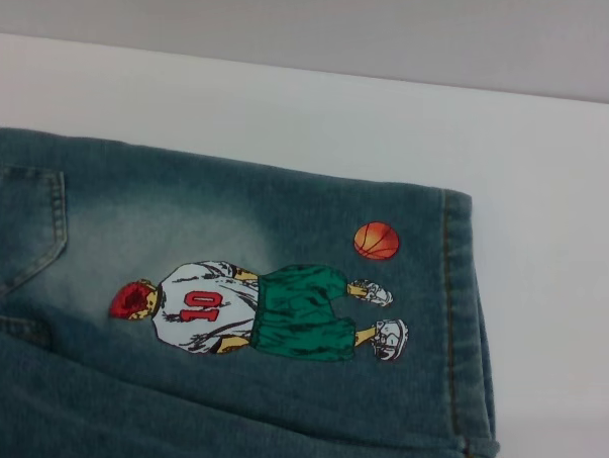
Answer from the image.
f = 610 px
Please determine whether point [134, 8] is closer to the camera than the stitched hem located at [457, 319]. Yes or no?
no
